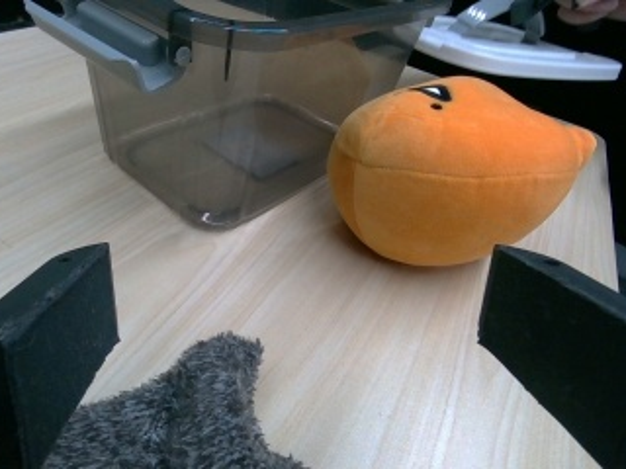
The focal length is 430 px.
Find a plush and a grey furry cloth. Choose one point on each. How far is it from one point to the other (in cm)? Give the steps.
Plush: at (454, 165), depth: about 20.6 cm
Grey furry cloth: at (180, 423), depth: about 15.1 cm
Gap in the image plane: about 15.9 cm
Depth gap = 20.6 - 15.1 = 5.5 cm
Straight-line distance = sqrt(gap in the image plane^2 + depth gap^2) = sqrt(15.9^2 + 5.5^2) = 16.8 cm
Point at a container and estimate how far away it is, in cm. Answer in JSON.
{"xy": [233, 79], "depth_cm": 19.4}
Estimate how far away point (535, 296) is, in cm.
8.1
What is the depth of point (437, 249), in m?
0.238
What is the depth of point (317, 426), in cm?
18.6
